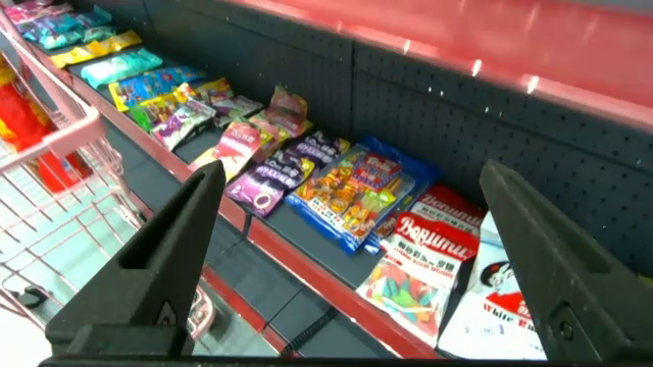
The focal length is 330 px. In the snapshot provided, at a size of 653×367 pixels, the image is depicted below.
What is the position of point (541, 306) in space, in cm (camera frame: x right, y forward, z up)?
(5.7, 9.0, -3.3)

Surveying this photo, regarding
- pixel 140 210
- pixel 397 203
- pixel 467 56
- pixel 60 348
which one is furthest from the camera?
pixel 140 210

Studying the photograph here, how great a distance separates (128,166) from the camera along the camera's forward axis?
4.131ft

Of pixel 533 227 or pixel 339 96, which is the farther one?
pixel 339 96

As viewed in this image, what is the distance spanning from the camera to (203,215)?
0.346ft

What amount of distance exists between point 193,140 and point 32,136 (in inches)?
12.83

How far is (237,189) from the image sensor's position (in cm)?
62.5

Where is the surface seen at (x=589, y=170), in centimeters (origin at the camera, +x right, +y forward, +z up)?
(35.9, 46.3, 1.9)

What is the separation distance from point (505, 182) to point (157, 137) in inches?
30.83

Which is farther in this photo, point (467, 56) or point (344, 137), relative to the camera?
point (344, 137)

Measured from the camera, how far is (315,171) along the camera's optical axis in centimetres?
65.4

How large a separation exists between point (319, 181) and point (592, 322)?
0.533 meters

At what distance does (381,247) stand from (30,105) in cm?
52.5

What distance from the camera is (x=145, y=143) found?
791 mm

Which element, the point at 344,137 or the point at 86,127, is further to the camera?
the point at 344,137

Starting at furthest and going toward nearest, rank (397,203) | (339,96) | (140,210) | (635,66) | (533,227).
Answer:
(140,210)
(339,96)
(397,203)
(635,66)
(533,227)

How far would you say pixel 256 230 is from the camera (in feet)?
1.944

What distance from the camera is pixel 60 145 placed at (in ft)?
1.380

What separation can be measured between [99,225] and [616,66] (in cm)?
140.6

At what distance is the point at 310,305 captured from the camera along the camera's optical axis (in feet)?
2.943

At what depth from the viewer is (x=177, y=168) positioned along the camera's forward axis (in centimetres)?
72.4

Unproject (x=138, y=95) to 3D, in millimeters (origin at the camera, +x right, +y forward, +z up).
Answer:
(-479, 852, 226)

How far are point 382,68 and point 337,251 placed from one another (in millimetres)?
322
